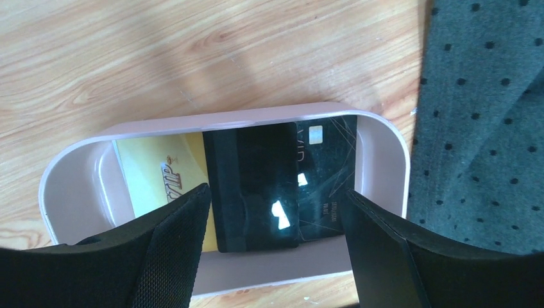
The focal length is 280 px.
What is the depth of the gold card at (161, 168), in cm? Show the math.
Physical span ≈ 4.8 cm
Edges: (125, 179), (205, 157)
Span in pixels = √((205 − 125)² + (179 − 157)²) = 83 px
Distance = focal length × physical span ÷ span in pixels = 280 × 4.8 ÷ 83 = 16.2 cm
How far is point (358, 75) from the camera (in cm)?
17.5
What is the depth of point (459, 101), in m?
0.17
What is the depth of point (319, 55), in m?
0.17
